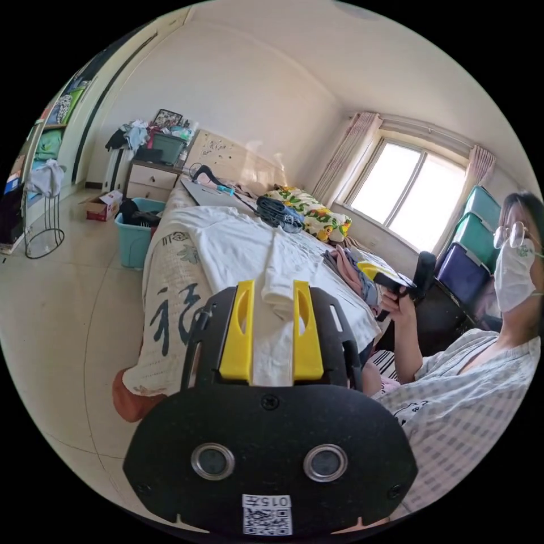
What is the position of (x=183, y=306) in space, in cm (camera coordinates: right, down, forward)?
(-11.5, 3.8, 18.2)

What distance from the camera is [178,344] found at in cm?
15.0

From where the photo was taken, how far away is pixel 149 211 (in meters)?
0.85

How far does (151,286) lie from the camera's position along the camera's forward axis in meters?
0.22

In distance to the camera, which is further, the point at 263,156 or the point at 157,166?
the point at 263,156

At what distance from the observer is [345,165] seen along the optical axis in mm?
1780

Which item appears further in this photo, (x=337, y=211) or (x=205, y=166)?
(x=337, y=211)

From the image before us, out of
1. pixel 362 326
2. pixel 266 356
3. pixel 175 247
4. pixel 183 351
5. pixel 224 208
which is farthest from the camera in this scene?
pixel 224 208

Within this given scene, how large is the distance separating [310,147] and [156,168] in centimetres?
226.9

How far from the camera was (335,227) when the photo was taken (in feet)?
4.74

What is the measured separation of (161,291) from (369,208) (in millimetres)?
2429

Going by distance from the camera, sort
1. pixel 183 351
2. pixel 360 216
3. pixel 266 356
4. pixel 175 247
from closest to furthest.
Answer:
pixel 183 351
pixel 266 356
pixel 175 247
pixel 360 216

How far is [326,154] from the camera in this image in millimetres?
2027

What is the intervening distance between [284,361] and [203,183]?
147.6 centimetres

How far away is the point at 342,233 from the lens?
1.50 meters

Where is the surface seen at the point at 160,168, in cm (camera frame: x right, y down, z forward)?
(-105.8, -101.4, 103.3)

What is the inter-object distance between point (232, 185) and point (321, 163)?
60.50 inches

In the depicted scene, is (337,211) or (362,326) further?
(337,211)

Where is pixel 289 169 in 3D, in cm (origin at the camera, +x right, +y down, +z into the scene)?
(24.6, -172.3, 218.9)

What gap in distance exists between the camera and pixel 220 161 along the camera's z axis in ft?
5.29

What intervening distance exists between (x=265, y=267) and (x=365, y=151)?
263.6 centimetres

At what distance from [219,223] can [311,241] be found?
31.95 inches

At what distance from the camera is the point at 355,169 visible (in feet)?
5.90
